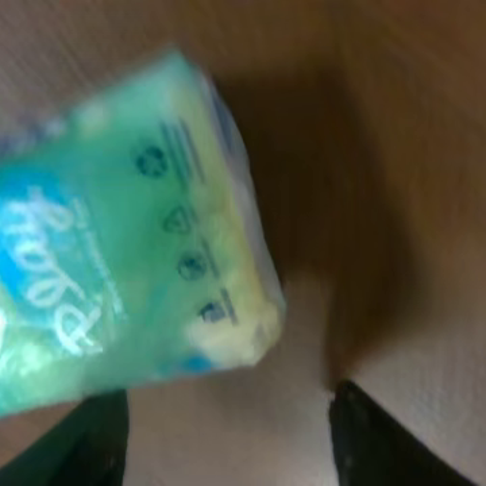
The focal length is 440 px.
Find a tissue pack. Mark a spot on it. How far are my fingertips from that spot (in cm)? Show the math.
Where the fingertips would meet: pixel (227, 402), depth ≈ 9.5 cm
Tissue pack: pixel (70, 257), depth ≈ 7.2 cm
Forward = object depth - fingertip depth = 7.2 - 9.5 = -2.3 cm
Right of the fingertips ≈ -2.6 cm
Down from the fingertips ≈ -3.2 cm
Total distance = √(forward² + right² + down²) = √((-2.3)² + (-2.6)² + (-3.2)²) = 4.7 cm
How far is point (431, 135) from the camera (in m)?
0.09
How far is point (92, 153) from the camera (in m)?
0.07
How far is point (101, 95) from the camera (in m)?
0.10
